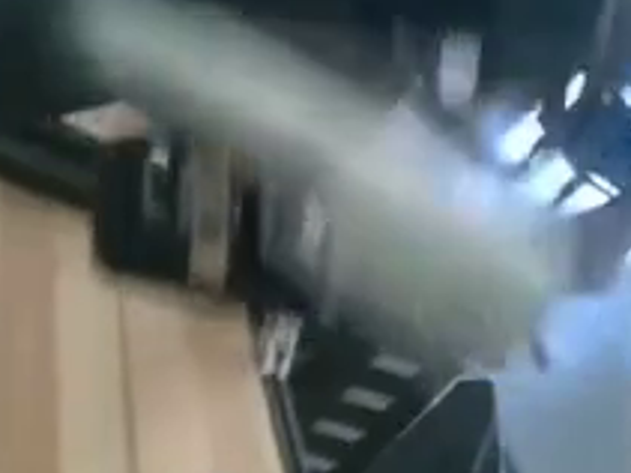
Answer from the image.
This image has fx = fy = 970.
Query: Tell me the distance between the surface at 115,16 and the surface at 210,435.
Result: 47.7 centimetres
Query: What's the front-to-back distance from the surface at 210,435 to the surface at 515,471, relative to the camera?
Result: 204.1 centimetres
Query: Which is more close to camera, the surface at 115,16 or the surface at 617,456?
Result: The surface at 115,16
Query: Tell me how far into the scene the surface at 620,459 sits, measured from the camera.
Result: 305.3 centimetres
